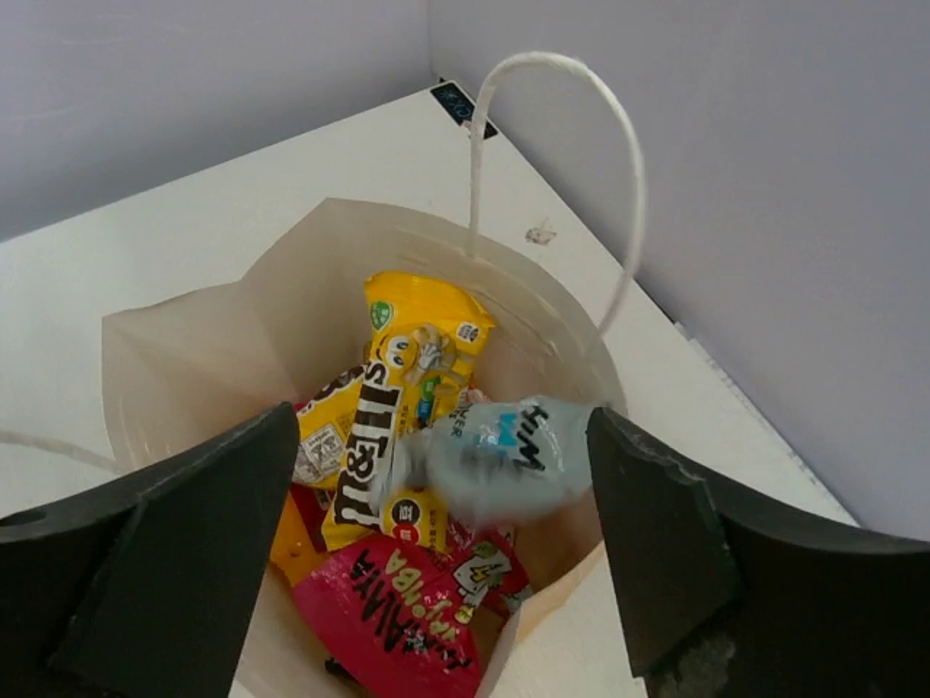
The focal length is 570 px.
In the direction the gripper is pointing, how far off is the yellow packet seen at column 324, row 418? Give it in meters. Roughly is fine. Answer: approximately 0.07 metres
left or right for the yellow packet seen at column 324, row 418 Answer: left
